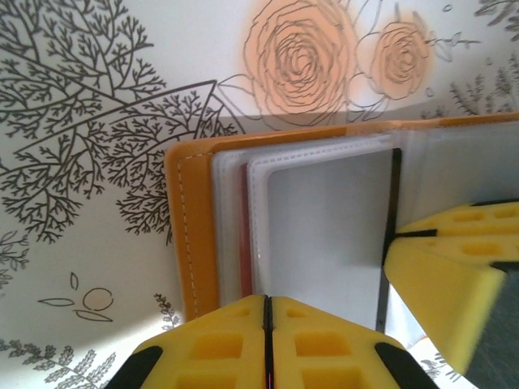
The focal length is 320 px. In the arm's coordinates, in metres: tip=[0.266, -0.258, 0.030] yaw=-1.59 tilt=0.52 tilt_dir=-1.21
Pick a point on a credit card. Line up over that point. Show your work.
Credit card: at (244, 235)
Going straight down, the gripper lands at: (259, 300)
Offset right in the picture: about -0.003 m
Offset up in the picture: about 0.023 m
Picture right, in the arm's axes = (cos(yaw), sin(yaw)) = (cos(-1.59), sin(-1.59)) = (-0.019, -1.000)
Picture up, in the arm's axes = (-sin(yaw), cos(yaw)) = (1.000, -0.019)
Move = offset right * picture right + offset up * picture up = -0.003 * (-0.019, -1.000) + 0.023 * (1.000, -0.019) = (0.023, 0.003) m
New position = tip + move = (0.266, -0.258) + (0.023, 0.003) = (0.289, -0.255) m
Length of the move = sqrt(0.023^2 + 0.003^2) = 0.023 m
Lined up already (within 0.02 m)? 0.023 >= 0.02, so no
